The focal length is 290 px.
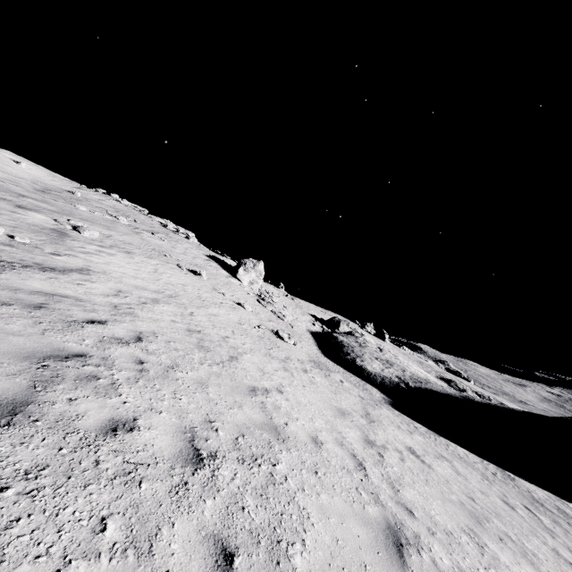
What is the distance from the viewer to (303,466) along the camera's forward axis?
4.89 metres

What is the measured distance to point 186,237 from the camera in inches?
1479

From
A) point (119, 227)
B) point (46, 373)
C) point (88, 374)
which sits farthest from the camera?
point (119, 227)

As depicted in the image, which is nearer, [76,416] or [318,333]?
[76,416]

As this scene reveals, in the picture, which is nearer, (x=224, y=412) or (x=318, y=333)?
(x=224, y=412)

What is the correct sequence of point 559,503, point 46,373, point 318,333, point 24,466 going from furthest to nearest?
point 318,333
point 559,503
point 46,373
point 24,466

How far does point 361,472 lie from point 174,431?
3987mm

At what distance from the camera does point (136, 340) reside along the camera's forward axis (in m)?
6.90

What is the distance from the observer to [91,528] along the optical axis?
238cm

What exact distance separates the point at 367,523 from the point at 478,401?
20.5 metres

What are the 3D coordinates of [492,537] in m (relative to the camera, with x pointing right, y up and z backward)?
(4.28, -5.23, -5.94)

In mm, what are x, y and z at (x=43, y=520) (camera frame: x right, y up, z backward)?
(-1929, -1865, -2273)

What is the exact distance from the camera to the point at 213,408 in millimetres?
5395

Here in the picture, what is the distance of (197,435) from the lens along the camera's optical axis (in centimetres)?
433

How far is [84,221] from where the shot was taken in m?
19.8

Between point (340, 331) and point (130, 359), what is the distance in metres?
32.8

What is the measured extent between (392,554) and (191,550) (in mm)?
2828

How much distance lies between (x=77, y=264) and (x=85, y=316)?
6.05 meters

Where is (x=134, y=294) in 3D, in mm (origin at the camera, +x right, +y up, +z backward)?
(-5967, -334, -11266)

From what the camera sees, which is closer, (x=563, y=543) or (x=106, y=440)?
(x=106, y=440)

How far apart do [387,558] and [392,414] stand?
39.9ft

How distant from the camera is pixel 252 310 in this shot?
21141 mm

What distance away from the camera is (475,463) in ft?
44.5
